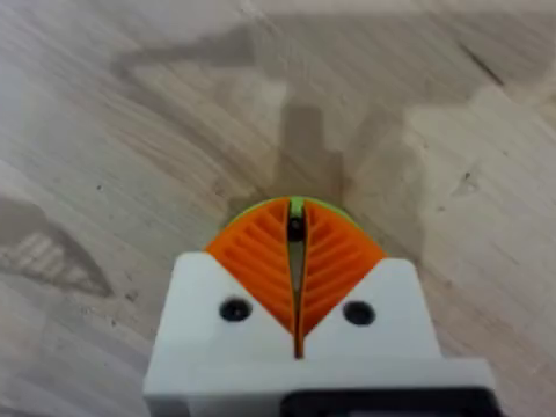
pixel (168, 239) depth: 9 inches
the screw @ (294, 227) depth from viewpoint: 8 inches
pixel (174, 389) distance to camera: 4 inches
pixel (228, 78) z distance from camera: 8 inches
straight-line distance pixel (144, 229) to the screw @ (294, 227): 3 inches
